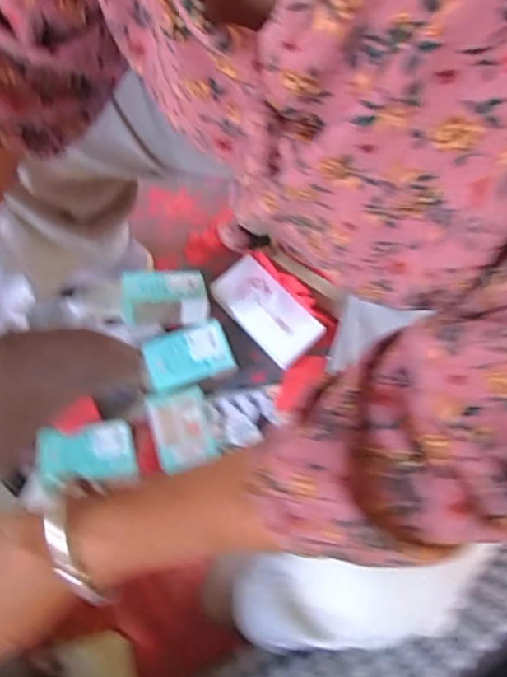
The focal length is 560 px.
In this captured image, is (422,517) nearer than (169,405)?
Yes

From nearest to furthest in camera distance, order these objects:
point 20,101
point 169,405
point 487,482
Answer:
point 487,482
point 20,101
point 169,405

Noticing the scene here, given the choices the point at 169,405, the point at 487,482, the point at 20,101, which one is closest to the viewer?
the point at 487,482

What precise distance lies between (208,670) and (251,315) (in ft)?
1.396

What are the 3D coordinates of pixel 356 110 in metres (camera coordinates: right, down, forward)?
(0.032, -0.071, 0.176)

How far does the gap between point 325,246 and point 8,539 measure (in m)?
0.194

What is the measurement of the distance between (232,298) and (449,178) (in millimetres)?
583

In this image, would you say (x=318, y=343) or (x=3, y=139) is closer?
(x=3, y=139)

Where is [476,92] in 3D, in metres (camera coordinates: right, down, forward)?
(0.061, -0.067, 0.154)

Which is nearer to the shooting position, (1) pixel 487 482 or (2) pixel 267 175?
(1) pixel 487 482

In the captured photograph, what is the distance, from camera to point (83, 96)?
1.157ft

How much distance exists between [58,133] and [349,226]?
0.708 ft

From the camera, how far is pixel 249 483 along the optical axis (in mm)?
251

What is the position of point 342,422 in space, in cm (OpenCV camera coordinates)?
(3.8, 3.6, 23.7)

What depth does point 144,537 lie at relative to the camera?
9.86 inches

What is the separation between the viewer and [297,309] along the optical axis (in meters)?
0.765

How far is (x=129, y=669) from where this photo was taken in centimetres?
66.3

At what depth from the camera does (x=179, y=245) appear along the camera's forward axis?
83.4 centimetres

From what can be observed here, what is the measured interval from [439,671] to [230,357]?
17.97 inches

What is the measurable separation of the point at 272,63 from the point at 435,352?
0.115 metres

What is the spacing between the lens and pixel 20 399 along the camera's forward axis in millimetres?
313

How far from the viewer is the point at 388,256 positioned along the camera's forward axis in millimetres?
244

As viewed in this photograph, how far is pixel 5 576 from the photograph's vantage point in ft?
0.789
